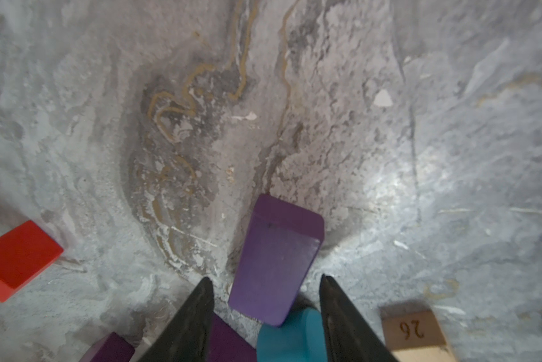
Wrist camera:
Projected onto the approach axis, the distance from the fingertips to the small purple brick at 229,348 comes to 1.2 cm.
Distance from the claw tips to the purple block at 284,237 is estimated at 2.7 cm.
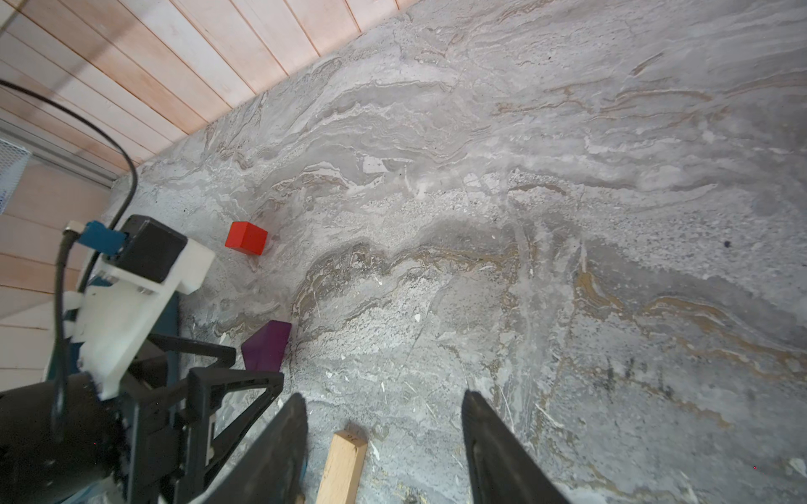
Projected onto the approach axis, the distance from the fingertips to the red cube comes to 23.8 cm.
